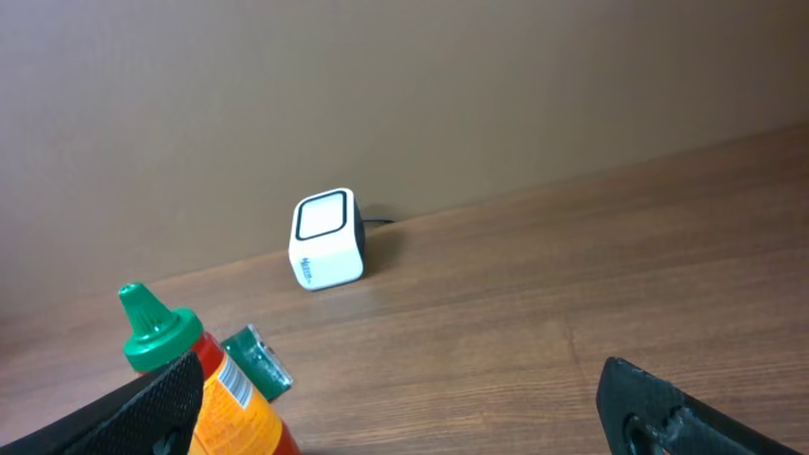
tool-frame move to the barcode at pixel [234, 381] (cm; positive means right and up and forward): [-10.3, -11.9, +11.5]
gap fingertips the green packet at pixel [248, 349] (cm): 39.6
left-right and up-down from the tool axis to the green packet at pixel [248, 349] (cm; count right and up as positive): [-16.6, -23.3]
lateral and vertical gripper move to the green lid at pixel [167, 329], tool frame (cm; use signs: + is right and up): [-12.6, -7.0]
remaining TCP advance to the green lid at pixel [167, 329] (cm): 10.3
